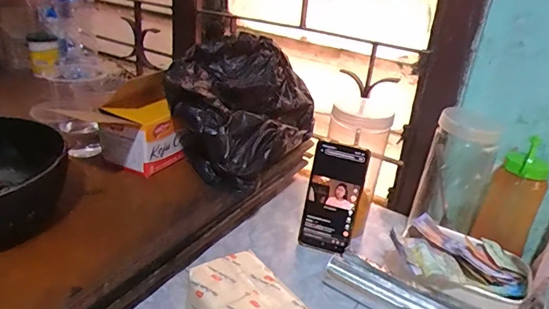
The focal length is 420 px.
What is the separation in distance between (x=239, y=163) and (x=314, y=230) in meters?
0.153

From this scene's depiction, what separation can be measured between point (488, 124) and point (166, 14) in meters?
0.741

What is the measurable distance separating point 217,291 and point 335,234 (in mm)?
241

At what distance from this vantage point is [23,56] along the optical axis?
1.086m

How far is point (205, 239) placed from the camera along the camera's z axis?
0.600 metres

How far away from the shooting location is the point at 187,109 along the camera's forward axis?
22.62 inches

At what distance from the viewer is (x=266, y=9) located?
883mm

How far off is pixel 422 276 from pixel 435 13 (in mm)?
438

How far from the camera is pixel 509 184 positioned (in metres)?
0.597

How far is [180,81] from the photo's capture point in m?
0.581

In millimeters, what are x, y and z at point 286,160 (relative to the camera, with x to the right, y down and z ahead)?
(21, 10, 733)

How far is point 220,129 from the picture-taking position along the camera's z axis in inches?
22.74

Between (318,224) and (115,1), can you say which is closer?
(318,224)

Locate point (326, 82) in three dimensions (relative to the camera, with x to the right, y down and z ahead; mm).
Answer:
(105, -145, 845)

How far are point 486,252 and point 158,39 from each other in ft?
2.763

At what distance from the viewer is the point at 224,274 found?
0.467 metres

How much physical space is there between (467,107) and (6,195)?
0.620 m

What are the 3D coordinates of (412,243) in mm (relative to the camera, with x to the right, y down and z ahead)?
(194, 124, 594)

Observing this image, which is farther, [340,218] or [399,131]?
[399,131]

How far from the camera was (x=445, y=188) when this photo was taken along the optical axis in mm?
670

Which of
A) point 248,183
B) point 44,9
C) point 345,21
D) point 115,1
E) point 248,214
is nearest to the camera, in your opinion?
point 248,183

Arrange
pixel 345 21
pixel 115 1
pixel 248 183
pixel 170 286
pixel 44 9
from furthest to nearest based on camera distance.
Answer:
pixel 115 1 > pixel 44 9 > pixel 345 21 > pixel 248 183 > pixel 170 286

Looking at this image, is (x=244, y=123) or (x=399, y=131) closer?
(x=244, y=123)
